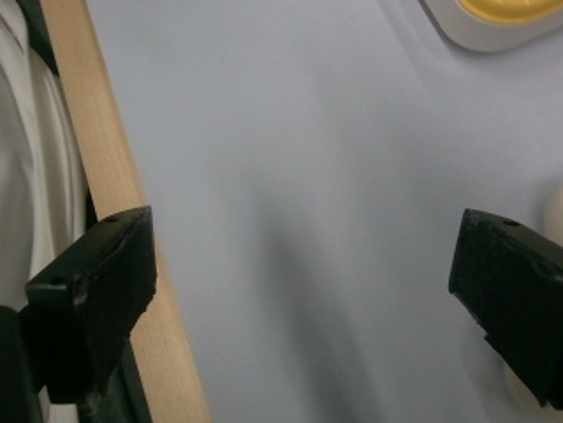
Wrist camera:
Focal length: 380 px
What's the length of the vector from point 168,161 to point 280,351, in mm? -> 103 mm
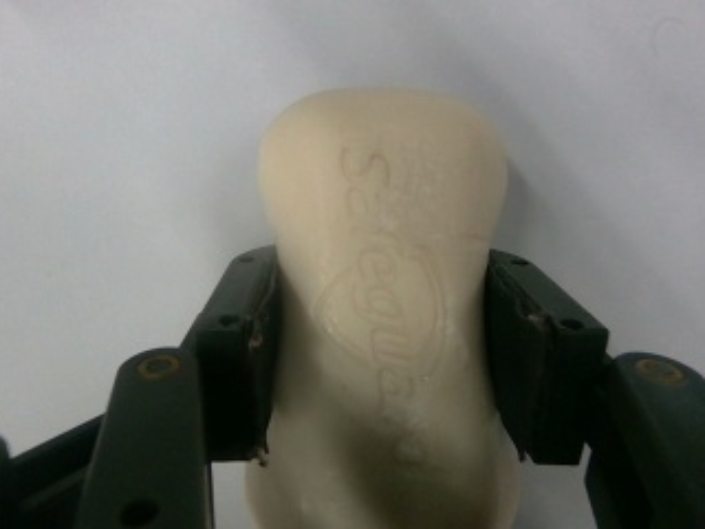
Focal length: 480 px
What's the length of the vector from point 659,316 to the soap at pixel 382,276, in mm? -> 100 mm
